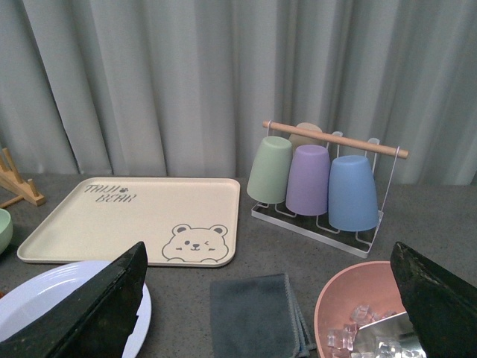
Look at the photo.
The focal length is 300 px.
<question>How much does the wrist need to advance for the fingertips to be even with the grey cloth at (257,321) in meters? No need to be exact. Number only.</question>
<answer>0.17</answer>
<question>In its own camera frame, must the tool tip rise or drop to point straight at the grey cloth?</question>
<answer>down</answer>
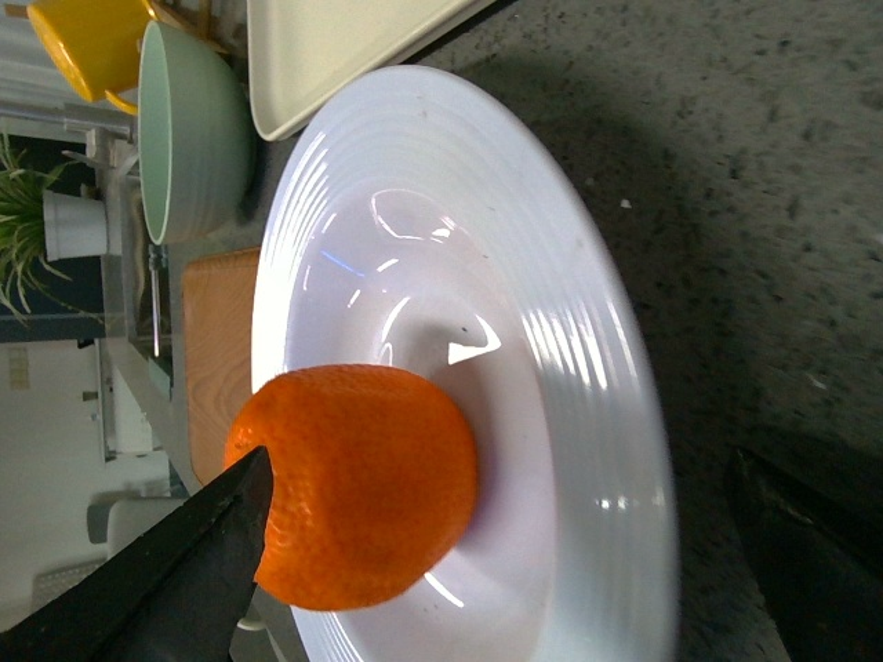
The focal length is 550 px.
<question>How much does the wrist need to advance for the fingertips to be even with the orange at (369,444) in meters? No need to be exact. Number only.</question>
<answer>0.03</answer>
